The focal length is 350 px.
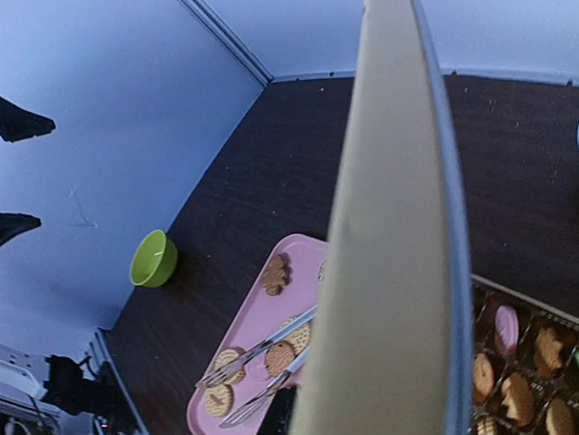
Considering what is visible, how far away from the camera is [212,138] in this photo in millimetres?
797

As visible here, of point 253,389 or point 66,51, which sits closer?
point 253,389

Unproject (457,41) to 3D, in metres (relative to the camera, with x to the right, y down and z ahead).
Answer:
(0.239, -0.254, 0.423)

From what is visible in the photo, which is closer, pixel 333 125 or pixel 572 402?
pixel 572 402

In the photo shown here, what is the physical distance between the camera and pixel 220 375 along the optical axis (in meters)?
0.42

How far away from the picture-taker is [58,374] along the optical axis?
0.46m

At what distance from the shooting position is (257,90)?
33.02 inches

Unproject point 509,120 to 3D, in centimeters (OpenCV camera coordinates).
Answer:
(26.7, -11.9, 36.0)

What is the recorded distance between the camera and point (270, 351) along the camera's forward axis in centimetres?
38.4

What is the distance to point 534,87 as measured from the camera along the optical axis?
35.4 centimetres

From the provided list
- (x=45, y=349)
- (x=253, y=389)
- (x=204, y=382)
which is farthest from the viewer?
(x=45, y=349)

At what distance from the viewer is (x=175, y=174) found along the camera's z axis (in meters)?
0.76

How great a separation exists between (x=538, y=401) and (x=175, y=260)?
1.894 ft

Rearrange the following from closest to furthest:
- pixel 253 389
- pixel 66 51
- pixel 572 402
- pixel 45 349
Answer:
pixel 572 402 < pixel 253 389 < pixel 66 51 < pixel 45 349

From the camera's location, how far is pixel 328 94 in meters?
0.61

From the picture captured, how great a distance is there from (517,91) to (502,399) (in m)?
0.37

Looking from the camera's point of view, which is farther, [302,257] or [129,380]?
[129,380]

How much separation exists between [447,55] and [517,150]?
0.21 m

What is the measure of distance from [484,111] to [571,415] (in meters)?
0.36

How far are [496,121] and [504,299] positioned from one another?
0.24 meters

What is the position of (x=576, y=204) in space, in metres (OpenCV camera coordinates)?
(0.282, -0.012, 0.266)

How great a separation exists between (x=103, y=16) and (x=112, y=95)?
172mm

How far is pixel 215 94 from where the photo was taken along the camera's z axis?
776 mm
